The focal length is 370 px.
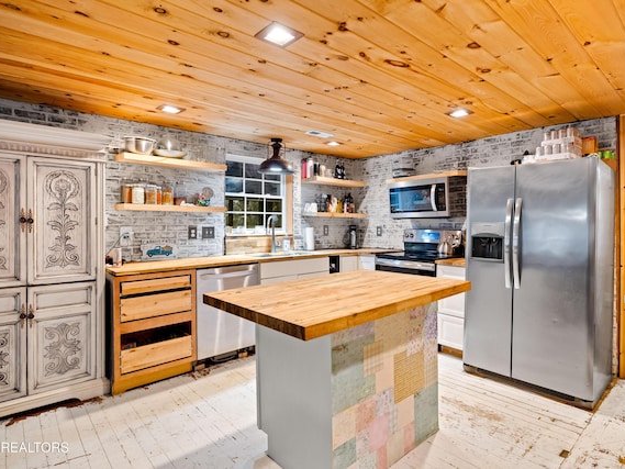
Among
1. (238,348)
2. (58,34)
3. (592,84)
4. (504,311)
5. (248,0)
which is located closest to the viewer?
(248,0)

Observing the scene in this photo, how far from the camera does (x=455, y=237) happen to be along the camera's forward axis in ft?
15.0

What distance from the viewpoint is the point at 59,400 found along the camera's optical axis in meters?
2.95

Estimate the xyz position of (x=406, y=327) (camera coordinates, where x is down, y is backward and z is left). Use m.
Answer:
(0.56, -2.17, -0.56)

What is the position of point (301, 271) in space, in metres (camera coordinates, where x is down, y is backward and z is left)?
(0.45, -4.41, 0.13)

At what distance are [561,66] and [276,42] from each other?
187 cm

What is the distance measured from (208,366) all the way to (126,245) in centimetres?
148

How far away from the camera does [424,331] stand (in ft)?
7.60

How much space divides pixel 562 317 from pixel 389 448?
72.8 inches

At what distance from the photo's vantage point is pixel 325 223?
5700 mm

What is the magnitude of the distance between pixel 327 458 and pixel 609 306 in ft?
9.69

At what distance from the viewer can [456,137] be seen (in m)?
4.45

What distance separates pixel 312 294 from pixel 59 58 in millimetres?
2186

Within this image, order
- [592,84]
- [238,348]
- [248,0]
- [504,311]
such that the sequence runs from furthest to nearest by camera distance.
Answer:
[238,348] → [504,311] → [592,84] → [248,0]

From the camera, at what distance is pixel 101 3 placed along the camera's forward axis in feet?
5.76

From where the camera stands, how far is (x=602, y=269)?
9.67ft

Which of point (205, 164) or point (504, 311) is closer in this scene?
point (504, 311)

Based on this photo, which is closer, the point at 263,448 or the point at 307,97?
the point at 263,448

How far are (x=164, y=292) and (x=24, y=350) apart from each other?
1.05 metres

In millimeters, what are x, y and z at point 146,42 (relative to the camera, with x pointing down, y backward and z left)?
(-1100, -2130, 948)

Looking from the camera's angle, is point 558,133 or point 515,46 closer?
point 515,46

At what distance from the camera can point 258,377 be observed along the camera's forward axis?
2.20 m

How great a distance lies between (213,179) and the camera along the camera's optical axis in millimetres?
4431
